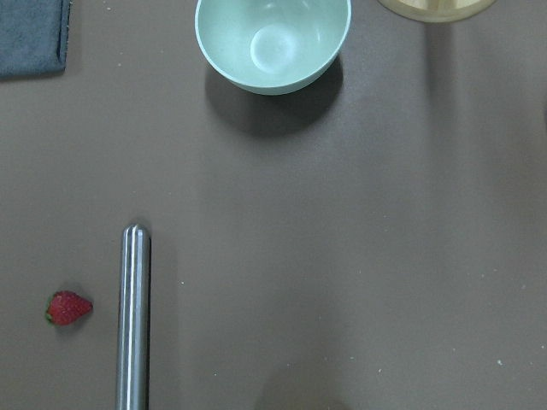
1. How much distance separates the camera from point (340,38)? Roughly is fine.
~13 in
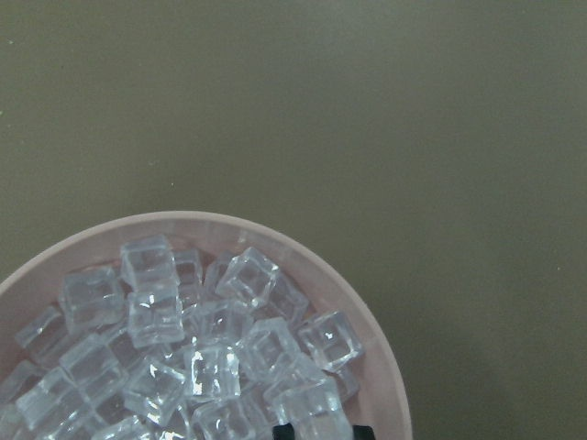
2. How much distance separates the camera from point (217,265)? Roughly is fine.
~9 in
